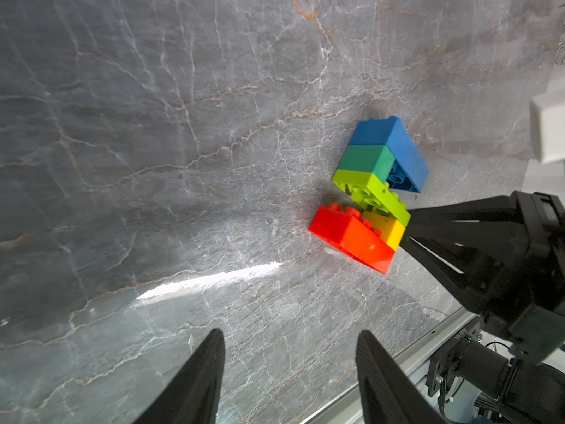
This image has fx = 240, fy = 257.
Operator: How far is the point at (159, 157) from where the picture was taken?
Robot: Close to 0.107 meters.
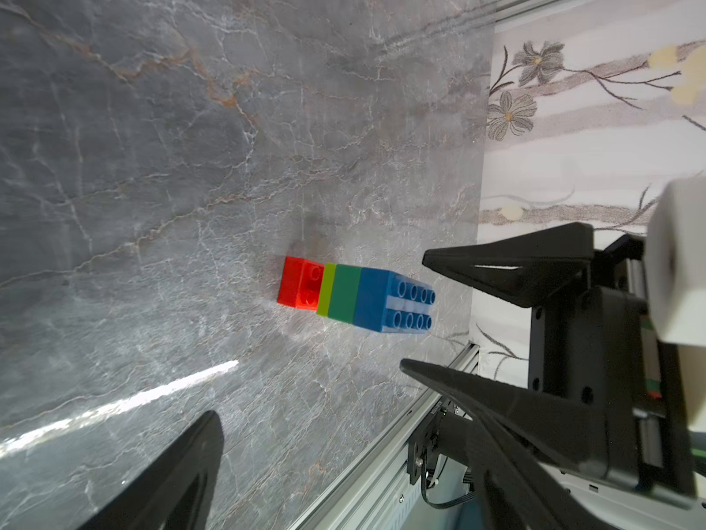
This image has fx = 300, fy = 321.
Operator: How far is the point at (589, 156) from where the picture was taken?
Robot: Close to 0.639 meters.
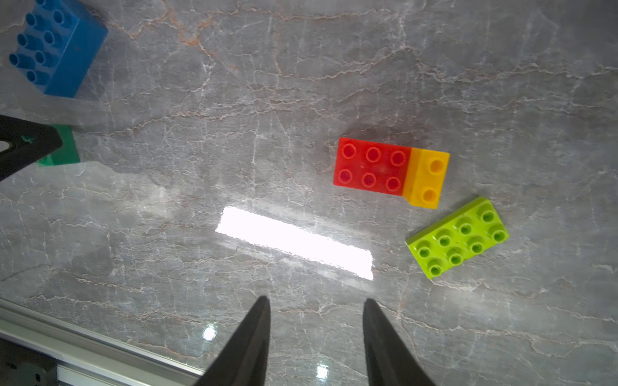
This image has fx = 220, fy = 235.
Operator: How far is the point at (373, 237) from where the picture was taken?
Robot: Close to 0.178 meters.
